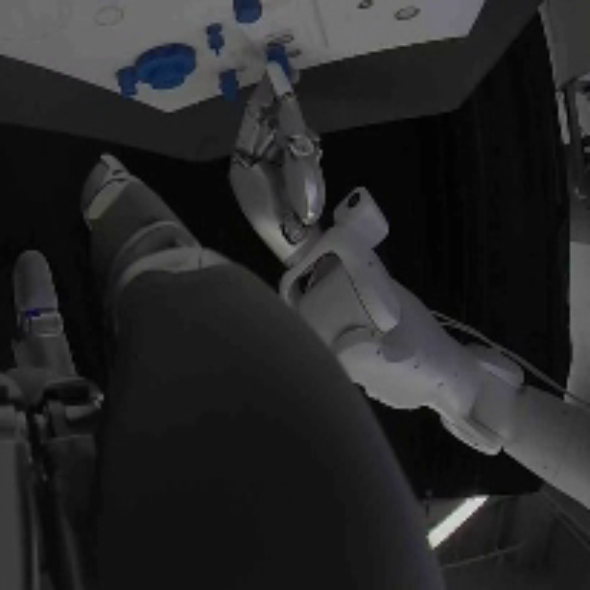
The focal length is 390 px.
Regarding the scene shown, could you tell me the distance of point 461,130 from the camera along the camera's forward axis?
1373mm

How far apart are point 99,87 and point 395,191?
110.4 centimetres

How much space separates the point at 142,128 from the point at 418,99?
465 mm

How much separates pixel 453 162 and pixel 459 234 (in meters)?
0.198

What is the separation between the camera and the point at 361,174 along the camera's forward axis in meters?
1.270

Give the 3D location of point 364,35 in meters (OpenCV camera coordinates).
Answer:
(0.085, -0.207, 0.381)

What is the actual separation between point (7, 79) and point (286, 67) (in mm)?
280

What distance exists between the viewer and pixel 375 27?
1.186ft

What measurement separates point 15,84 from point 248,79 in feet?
0.880

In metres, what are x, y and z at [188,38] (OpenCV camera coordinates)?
(-0.082, -0.189, 0.320)

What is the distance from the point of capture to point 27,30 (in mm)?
212

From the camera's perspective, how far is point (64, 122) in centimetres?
41.1

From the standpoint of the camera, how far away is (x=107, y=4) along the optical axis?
229mm

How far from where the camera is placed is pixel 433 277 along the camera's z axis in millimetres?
1402

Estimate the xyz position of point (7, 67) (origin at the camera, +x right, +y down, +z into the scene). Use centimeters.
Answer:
(-23.2, -17.1, 25.1)

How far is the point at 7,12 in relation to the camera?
0.185 metres

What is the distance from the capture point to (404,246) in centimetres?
134.8
